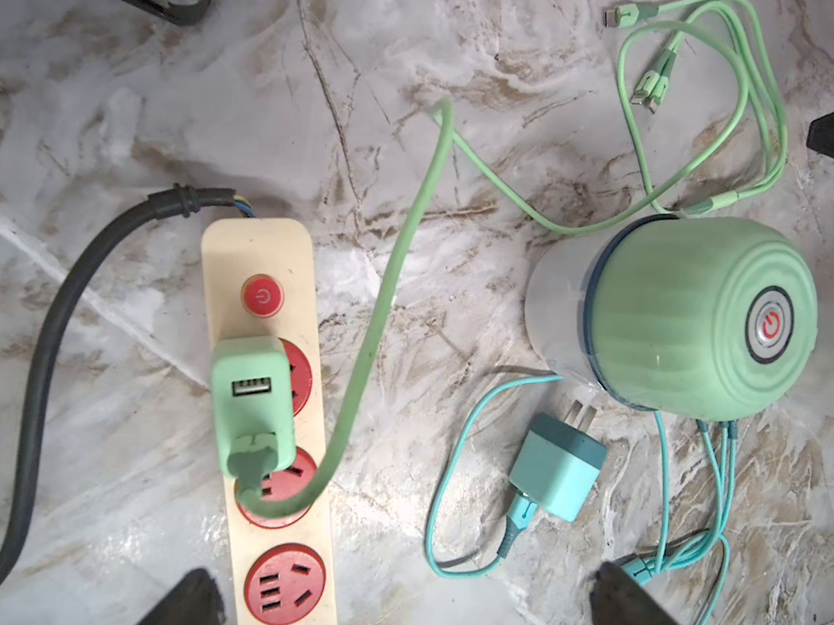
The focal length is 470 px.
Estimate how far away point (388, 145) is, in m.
0.244
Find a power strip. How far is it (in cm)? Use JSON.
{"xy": [284, 614], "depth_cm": 21.7}
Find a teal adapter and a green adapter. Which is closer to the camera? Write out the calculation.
Teal adapter: pixel (559, 468), depth: about 25.6 cm
Green adapter: pixel (252, 411), depth: about 15.9 cm
Comparison: 15.9 < 25.6
Answer: green adapter
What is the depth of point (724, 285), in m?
0.181
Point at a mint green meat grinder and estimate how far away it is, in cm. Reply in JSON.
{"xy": [686, 316], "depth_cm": 18.2}
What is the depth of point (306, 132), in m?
0.229
